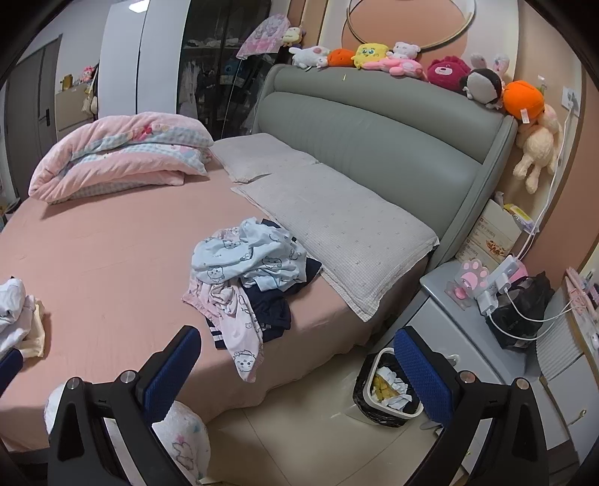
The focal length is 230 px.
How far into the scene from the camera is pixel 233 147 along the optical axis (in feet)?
3.626

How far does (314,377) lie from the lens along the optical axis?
765mm

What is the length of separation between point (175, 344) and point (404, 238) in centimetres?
64.2

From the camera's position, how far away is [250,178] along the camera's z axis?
2.895ft

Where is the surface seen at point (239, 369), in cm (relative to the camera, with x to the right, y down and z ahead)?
(-10.5, 19.6, 35.8)

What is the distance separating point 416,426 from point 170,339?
2.984ft

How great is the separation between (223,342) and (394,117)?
928 mm

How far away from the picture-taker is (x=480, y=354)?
0.413 m

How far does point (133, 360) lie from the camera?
322 mm

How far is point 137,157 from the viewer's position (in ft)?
2.148

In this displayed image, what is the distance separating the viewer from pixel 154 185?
805mm

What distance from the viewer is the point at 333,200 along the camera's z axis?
0.756m

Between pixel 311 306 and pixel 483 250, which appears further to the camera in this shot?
pixel 483 250

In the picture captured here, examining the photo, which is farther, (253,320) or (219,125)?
(219,125)

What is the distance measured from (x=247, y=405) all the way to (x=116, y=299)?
491mm

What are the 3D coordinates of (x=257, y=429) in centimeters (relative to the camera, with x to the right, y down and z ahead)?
(-13.6, 56.0, 58.5)

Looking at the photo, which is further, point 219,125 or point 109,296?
point 219,125

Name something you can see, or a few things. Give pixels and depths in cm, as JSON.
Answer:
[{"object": "pillows", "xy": [337, 224], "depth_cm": 65.2}, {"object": "lined waste bin", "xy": [389, 388], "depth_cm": 58.0}]
